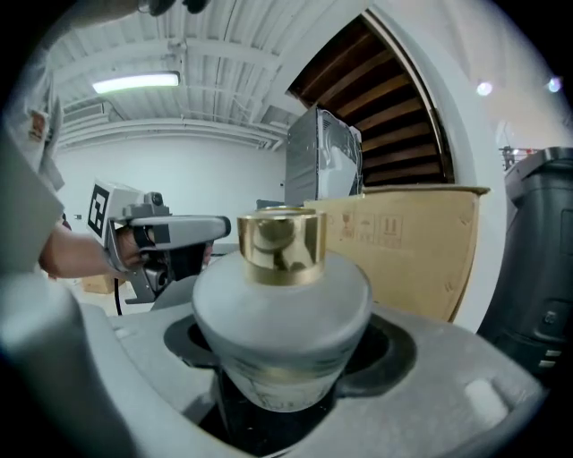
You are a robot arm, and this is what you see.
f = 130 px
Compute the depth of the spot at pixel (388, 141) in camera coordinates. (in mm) It's 1412 mm away.
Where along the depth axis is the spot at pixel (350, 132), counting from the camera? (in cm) I'd say 110 cm.
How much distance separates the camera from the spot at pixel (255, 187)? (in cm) Depth: 282 cm.
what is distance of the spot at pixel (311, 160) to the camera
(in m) About 0.99 m from the camera.
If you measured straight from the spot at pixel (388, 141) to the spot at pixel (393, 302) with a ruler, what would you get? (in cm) It comes to 209 cm.
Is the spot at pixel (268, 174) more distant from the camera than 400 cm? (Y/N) N.
